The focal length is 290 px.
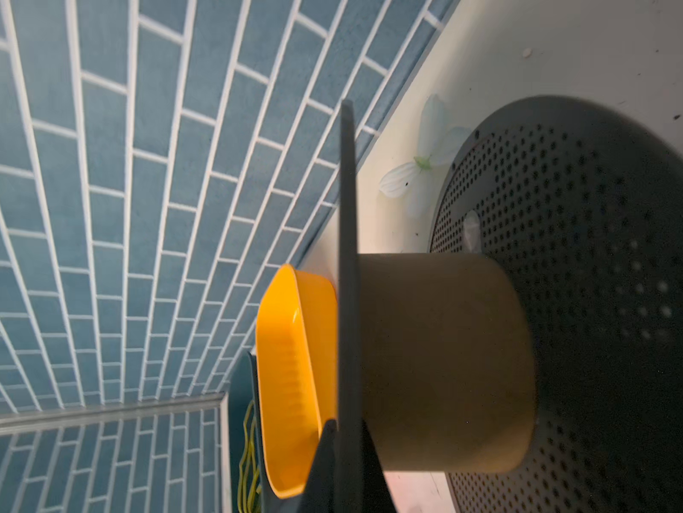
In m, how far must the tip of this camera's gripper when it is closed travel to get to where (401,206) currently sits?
0.251

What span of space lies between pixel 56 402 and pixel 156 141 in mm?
760

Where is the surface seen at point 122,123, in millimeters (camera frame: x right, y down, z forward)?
(-232, -130, 311)

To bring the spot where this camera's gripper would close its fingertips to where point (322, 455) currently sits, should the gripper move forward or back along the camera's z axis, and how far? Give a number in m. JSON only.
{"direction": "back", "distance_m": 0.018}

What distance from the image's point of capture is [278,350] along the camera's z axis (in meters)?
0.457

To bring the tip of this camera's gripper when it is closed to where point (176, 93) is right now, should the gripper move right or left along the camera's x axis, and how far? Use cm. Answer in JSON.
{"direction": "left", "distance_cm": 17.0}

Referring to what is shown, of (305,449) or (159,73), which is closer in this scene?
(159,73)

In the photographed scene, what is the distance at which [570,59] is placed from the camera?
0.195 meters

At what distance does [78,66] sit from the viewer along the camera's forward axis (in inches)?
10.65

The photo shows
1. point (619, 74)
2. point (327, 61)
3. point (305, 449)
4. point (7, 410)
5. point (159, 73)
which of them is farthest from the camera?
point (7, 410)

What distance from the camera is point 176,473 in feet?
2.525

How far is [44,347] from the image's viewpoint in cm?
53.5

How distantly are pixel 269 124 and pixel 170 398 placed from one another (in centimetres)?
85.4

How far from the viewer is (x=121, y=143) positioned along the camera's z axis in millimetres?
324

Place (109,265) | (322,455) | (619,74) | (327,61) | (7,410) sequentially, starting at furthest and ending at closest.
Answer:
(7,410) > (109,265) > (327,61) > (619,74) > (322,455)

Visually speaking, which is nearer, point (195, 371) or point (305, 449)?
point (305, 449)

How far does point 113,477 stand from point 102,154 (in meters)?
0.800

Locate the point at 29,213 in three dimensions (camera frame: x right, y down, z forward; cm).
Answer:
(-37.8, -4.8, 35.2)

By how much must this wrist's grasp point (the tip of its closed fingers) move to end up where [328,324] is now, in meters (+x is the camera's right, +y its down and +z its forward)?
(-0.014, 0.024, 0.252)

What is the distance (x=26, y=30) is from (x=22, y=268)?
0.308 meters

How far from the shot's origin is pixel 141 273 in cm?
46.9

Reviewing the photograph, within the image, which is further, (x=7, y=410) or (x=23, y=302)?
(x=7, y=410)

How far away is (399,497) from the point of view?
0.849 ft

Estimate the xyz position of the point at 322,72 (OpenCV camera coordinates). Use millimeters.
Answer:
(-20, -191, 330)

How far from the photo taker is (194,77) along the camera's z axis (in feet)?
0.985

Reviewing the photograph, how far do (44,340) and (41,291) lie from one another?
14.9 centimetres

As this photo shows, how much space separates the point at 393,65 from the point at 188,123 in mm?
243
